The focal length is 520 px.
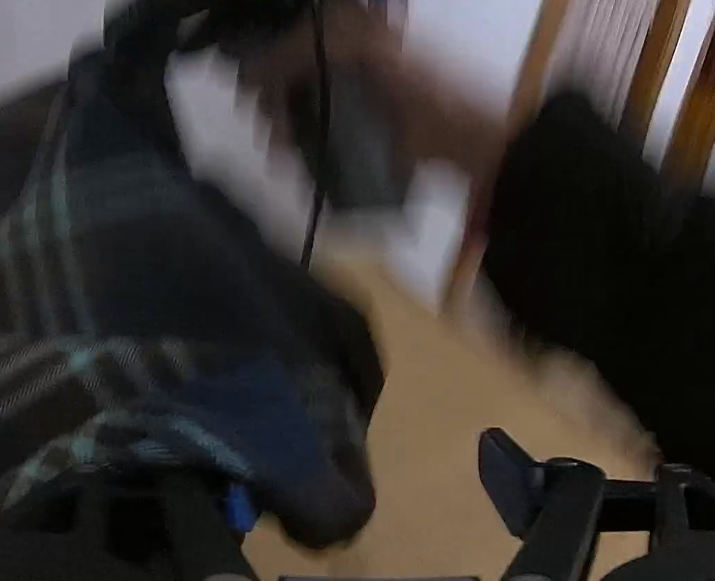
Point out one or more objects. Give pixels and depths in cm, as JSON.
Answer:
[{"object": "wooden table", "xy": [432, 375], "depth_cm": 73.2}]

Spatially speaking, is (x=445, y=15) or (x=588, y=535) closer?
(x=588, y=535)

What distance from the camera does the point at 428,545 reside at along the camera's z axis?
1.537 feet

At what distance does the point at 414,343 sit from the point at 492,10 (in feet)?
2.156

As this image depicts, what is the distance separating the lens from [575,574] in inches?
2.30

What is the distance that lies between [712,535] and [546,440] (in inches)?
25.85

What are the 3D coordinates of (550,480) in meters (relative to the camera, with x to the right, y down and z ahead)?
(0.037, 0.037, 0.091)

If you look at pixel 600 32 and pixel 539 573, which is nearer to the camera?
pixel 539 573

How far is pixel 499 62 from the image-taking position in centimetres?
95.6

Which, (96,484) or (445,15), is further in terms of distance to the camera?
(445,15)

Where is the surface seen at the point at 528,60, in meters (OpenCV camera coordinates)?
(0.360, -0.496, 0.984)

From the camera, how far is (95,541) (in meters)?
0.064

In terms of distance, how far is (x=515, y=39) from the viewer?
3.087ft

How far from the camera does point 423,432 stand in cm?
62.0

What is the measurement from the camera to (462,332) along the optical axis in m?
0.864

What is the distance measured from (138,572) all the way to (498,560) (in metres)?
0.502

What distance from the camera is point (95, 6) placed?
54.9cm
